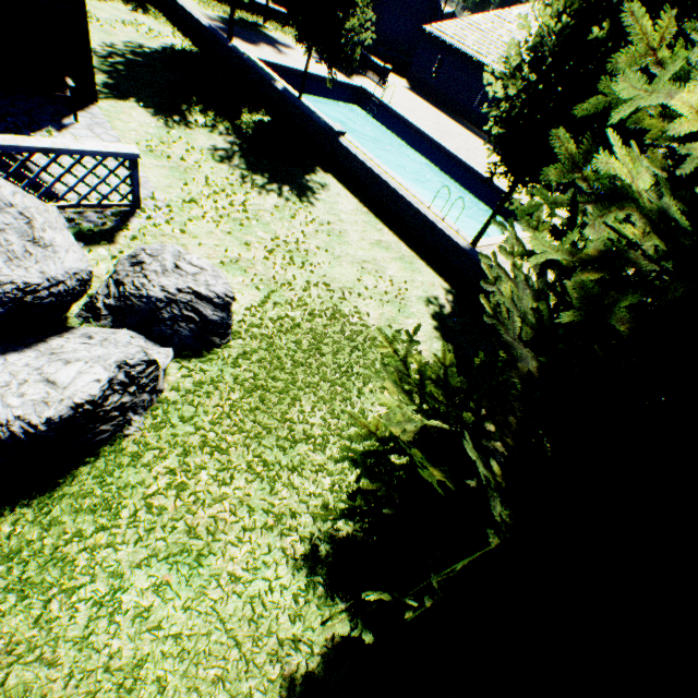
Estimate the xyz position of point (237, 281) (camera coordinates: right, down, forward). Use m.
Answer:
(-1.98, -1.19, 6.17)

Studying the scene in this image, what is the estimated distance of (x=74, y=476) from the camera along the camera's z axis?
136 inches

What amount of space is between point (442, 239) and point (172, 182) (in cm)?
649

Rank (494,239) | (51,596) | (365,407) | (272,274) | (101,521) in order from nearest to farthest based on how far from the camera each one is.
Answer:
(51,596), (101,521), (365,407), (272,274), (494,239)

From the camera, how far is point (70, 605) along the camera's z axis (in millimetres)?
2877

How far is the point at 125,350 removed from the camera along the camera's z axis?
13.0ft

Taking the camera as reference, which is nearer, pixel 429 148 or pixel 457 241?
pixel 457 241

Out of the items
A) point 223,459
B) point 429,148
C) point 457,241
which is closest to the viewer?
point 223,459

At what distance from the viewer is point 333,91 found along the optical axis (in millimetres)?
20328

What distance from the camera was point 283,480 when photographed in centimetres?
412

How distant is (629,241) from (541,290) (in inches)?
53.2

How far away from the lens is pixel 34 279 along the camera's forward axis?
3541 mm

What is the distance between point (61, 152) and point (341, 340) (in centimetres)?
499

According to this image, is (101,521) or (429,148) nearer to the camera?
(101,521)

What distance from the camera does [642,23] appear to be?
7.56ft

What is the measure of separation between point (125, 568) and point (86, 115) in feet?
31.5

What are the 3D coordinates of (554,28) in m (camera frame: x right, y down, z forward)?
(4.06, -6.32, 6.89)

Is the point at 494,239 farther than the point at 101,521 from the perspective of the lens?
Yes

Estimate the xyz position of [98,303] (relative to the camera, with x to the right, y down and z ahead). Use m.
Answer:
(-3.39, -0.61, 4.72)

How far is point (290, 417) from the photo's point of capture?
15.6 feet

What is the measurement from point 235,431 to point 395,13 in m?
42.3

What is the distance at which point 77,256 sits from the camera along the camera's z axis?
4102 millimetres

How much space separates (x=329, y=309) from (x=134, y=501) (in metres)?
4.23
